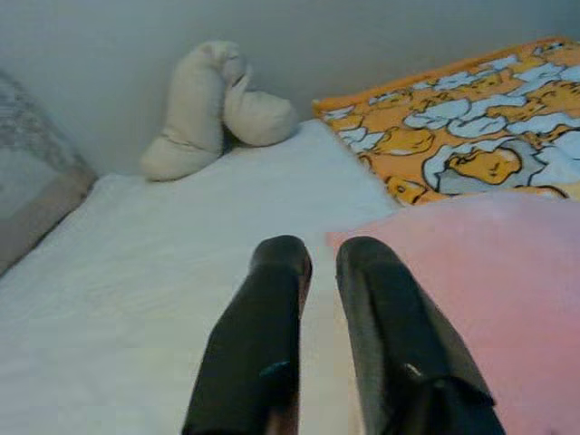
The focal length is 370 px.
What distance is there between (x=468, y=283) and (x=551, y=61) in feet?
3.57

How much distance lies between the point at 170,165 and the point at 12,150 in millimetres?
415

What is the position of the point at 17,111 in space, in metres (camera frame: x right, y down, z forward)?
(-0.814, -0.316, 1.063)

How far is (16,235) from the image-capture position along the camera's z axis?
35.61 inches

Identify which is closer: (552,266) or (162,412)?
(552,266)

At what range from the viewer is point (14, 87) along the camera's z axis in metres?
1.08

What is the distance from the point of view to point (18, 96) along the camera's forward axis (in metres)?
1.08

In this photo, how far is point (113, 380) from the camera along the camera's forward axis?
452mm

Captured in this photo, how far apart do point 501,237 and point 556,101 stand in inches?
27.79

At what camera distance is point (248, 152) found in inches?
43.78

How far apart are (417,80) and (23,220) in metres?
1.23

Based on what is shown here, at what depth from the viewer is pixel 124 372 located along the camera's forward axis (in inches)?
18.02

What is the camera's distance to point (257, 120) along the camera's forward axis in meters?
1.07

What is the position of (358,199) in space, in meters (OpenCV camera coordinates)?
(0.117, -0.034, 0.671)

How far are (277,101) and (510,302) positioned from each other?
99.2 centimetres

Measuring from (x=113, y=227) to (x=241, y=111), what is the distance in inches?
18.85

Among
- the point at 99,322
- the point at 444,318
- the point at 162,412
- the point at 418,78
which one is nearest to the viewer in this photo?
the point at 444,318

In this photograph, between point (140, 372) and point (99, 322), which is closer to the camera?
point (140, 372)

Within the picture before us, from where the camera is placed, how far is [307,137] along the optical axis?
41.92 inches

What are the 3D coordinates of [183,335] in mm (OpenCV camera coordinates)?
(-148, 156, 486)

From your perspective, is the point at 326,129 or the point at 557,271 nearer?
the point at 557,271

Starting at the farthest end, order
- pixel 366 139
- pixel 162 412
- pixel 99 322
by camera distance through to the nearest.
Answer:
1. pixel 366 139
2. pixel 99 322
3. pixel 162 412

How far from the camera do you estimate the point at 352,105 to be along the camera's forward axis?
1182mm
